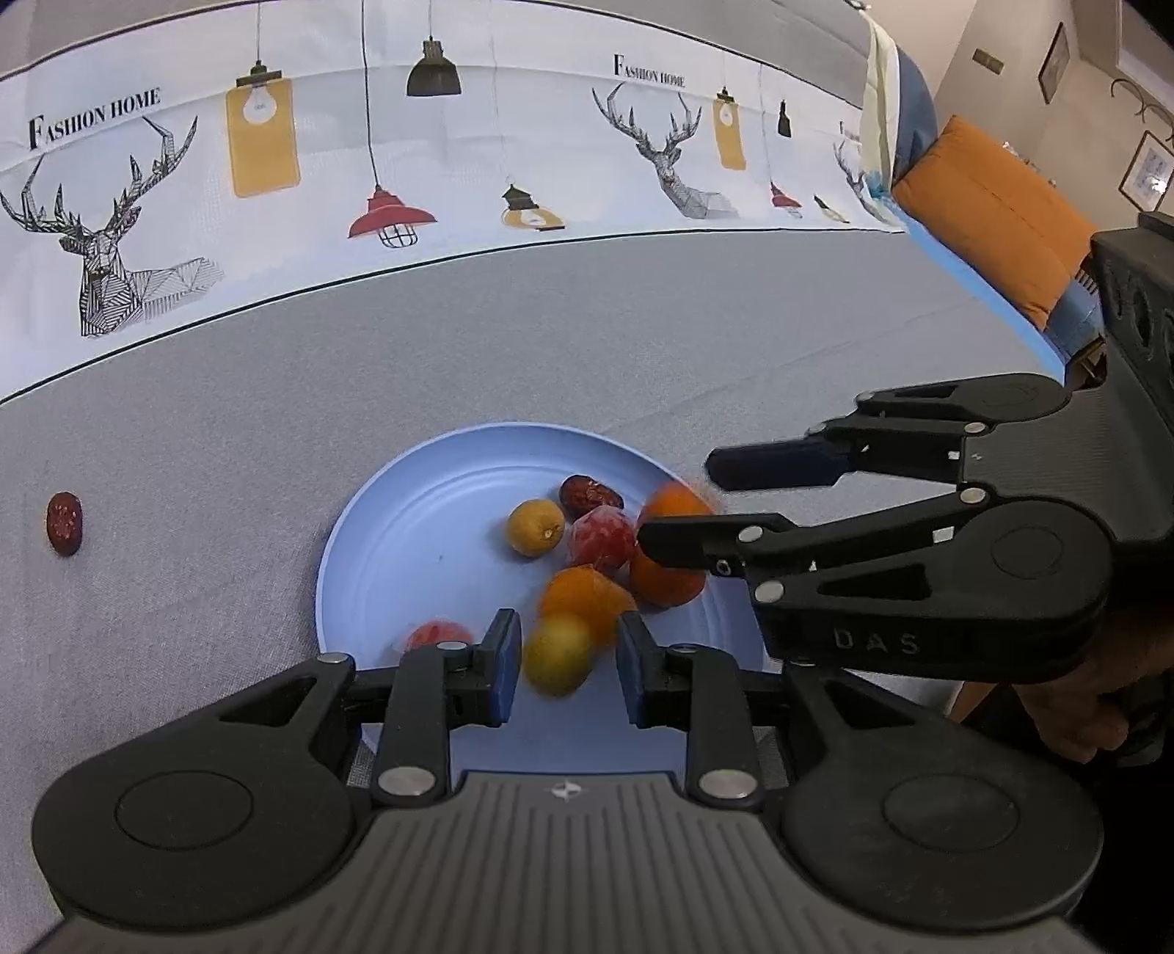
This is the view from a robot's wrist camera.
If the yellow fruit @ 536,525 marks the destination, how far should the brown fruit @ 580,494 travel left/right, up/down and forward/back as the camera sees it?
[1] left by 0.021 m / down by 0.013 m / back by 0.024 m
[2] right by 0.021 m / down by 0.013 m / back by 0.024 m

1

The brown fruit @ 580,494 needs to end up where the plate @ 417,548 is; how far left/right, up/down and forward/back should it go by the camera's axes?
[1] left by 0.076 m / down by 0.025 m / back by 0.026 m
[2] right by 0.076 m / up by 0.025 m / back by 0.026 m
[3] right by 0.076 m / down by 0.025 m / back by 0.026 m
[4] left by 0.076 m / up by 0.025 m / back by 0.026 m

1

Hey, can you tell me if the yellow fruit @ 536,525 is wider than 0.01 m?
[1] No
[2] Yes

2

